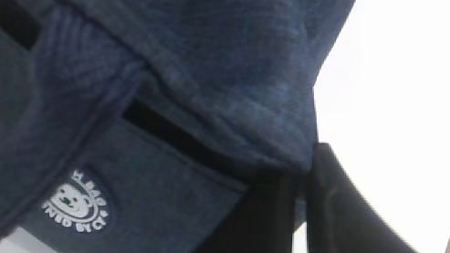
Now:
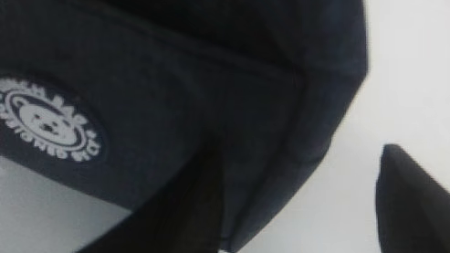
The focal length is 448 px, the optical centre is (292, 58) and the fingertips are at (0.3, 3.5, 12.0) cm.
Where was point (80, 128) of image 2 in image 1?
[96, 207]
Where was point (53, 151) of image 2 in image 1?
[60, 219]
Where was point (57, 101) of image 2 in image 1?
[88, 185]
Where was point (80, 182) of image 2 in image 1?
[68, 247]
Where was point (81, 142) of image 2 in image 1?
[91, 217]
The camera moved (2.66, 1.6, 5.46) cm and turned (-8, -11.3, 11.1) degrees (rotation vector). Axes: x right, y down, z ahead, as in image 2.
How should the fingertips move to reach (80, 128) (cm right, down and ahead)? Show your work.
In image 1: (96, 207)
Lens distortion: small
Without the rotation = (96, 207) rotated by (8, 11.3, -11.1) degrees = (222, 157)
Disparity in x = 222 - 80 = 142 px
Pixels from centre = 222 - 292 = -70 px
Depth = (focal length · move right - pixels from centre · move ahead) / disparity = (448 · 2.66 - (-70) · 5.46) / 142 = (1191.68 - (-382.2)) / 142 = 1573.88 / 142 = 11.1 cm
Right of the camera = (x - centre x) · depth / focal length = (80 - 292) · 11.1 / 448 = -5.3 cm
Down from the camera = (y - centre y) · depth / focal length = (128 - 58) · 11.1 / 448 = 1.7 cm
Offset = (right, down, depth) - fingertips = (-5.3, 1.7, 11.1) - (0.3, 3.5, 12.0) = (-5.6, -1.8, -0.9) cm
Between the fingers? no
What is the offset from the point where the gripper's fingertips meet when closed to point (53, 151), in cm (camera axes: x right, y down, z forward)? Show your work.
In image 1: (60, 219)
Lens distortion: small
Without the rotation = (60, 219) rotated by (8, 11.3, -11.1) degrees = (194, 172)
Disparity in x = 194 - 53 = 141 px
Pixels from centre = 194 - 292 = -98 px
Depth = (focal length · move right - pixels from centre · move ahead) / disparity = (448 · 2.66 - (-98) · 5.46) / 141 = (1191.68 - (-535.08)) / 141 = 1726.76 / 141 = 12.2 cm
Right of the camera = (x - centre x) · depth / focal length = (53 - 292) · 12.2 / 448 = -6.5 cm
Down from the camera = (y - centre y) · depth / focal length = (151 - 58) · 12.2 / 448 = 2.5 cm
Offset = (right, down, depth) - fingertips = (-6.5, 2.5, 12.2) - (0.3, 3.5, 12.0) = (-6.8, -1.0, 0.2) cm
Between the fingers? no
